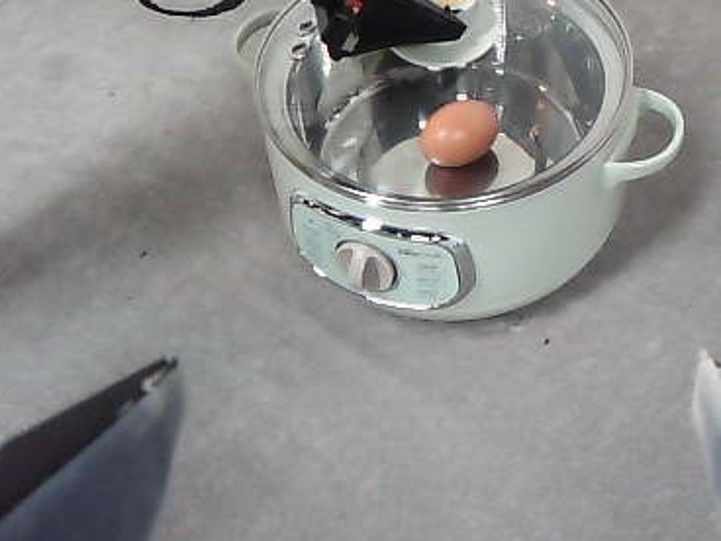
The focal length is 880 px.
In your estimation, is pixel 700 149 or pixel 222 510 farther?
pixel 700 149

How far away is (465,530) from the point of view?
517 mm

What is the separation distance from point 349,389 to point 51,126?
35.6 cm

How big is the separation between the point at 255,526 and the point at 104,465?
1.472 feet

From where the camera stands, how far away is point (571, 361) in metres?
0.567

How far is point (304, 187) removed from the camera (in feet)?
1.718

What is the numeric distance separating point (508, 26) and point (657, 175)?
0.163 meters

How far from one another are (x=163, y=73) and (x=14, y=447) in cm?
70.7

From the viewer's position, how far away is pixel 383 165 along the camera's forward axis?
0.652 meters

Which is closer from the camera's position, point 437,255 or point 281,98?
point 437,255

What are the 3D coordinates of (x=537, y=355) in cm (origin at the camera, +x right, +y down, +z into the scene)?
(11.6, 5.6, 57.3)

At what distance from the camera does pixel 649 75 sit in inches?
27.61

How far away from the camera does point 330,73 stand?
60.8 centimetres

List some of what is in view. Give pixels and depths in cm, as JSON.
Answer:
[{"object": "pot", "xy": [522, 244], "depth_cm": 51.3}, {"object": "brown egg", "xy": [459, 132], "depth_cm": 58.4}]

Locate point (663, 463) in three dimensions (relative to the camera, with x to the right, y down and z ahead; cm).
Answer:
(18.0, 11.6, 52.1)

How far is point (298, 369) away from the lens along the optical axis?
592 millimetres

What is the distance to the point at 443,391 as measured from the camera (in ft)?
1.864

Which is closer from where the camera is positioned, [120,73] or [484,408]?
[484,408]
